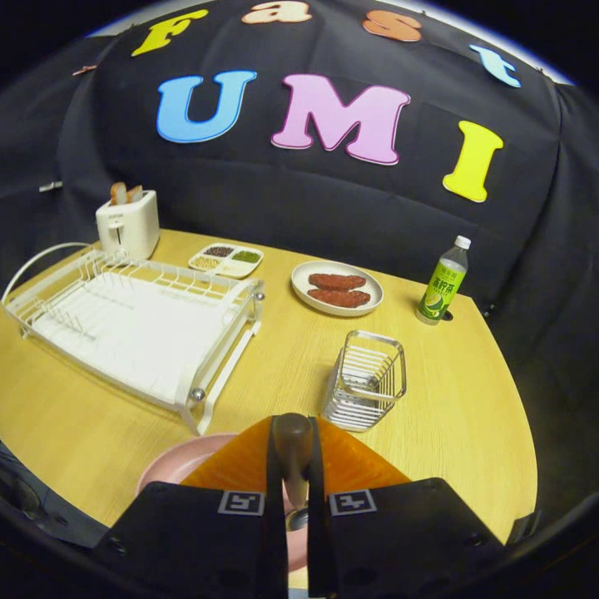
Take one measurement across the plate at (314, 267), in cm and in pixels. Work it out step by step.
True size ≈ 19.3 cm
Edge pixels: (291, 281), (382, 296)
Apparent size = √((382 − 291)² + (296 − 281)²) = 92 px
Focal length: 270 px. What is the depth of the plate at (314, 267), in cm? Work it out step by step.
Depth = focal length × true size / apparent size = 270 × 19.3 / 92 = 56.6 cm
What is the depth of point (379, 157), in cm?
57.5
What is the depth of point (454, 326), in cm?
52.4
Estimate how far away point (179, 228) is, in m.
0.755
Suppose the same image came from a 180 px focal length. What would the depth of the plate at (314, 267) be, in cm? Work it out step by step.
Depth = focal length × true size / apparent size = 180 × 19.3 / 92 = 37.8 cm
